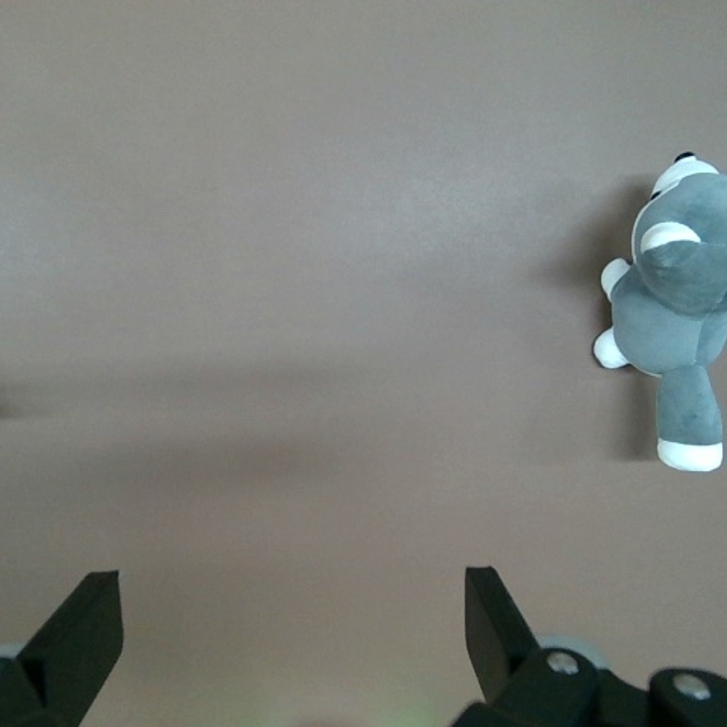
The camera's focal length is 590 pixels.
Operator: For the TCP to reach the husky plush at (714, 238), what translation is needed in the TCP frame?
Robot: Right 0.306 metres, up 0.124 metres and forward 0.295 metres
